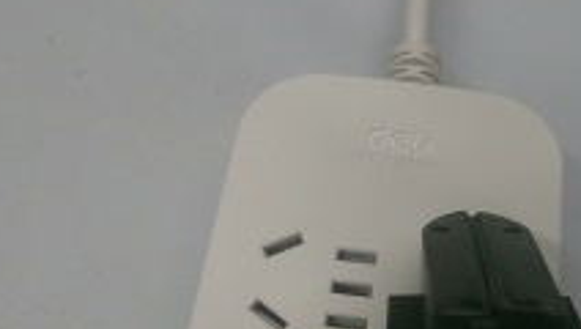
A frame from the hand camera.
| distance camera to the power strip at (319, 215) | 0.116 meters |
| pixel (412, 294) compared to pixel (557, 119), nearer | Pixel (412, 294) |
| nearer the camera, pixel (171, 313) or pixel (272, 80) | Pixel (171, 313) |
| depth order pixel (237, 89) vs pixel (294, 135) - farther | Pixel (237, 89) |
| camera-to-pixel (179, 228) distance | 0.151 meters |
